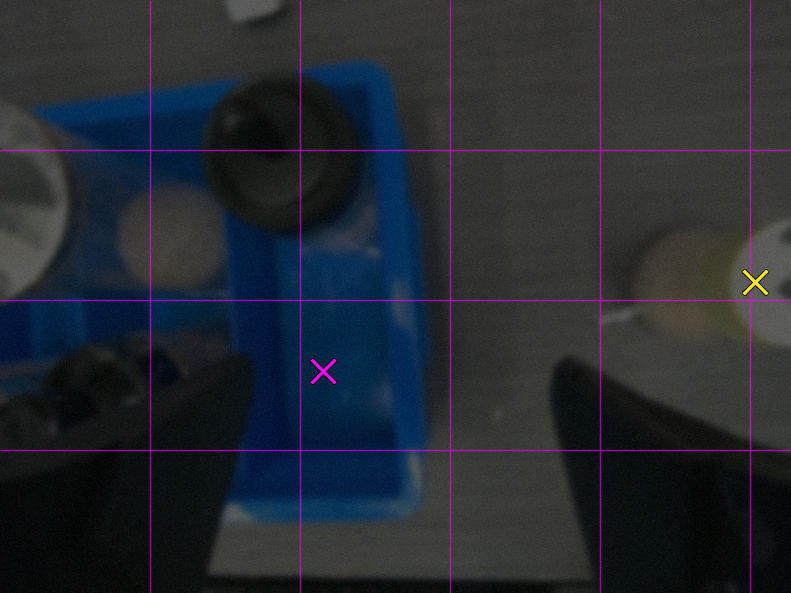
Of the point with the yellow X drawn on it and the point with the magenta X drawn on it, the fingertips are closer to the point with the yellow X drawn on it.
